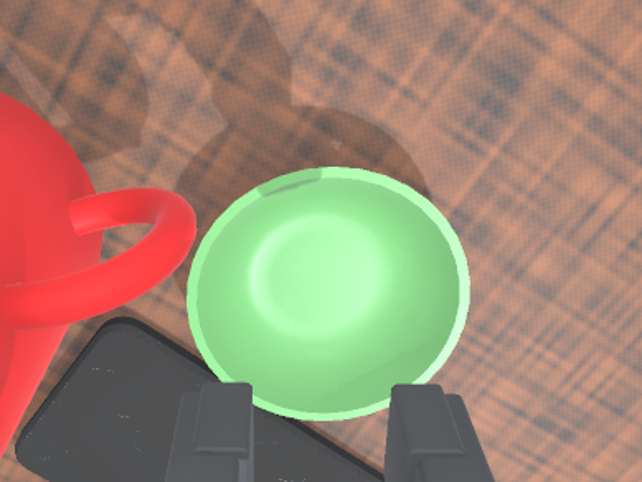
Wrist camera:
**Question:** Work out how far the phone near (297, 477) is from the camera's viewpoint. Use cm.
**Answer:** Depth: 25.0 cm.

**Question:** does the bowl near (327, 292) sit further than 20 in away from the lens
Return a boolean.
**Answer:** false

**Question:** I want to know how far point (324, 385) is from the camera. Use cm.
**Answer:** Point (324, 385) sits about 23.1 cm away.

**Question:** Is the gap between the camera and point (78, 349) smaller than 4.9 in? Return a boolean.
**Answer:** false

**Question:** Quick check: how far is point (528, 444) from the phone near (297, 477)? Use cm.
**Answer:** Somewhere around 8.6 cm.

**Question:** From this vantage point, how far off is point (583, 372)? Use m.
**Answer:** The camera is 0.252 m from point (583, 372).

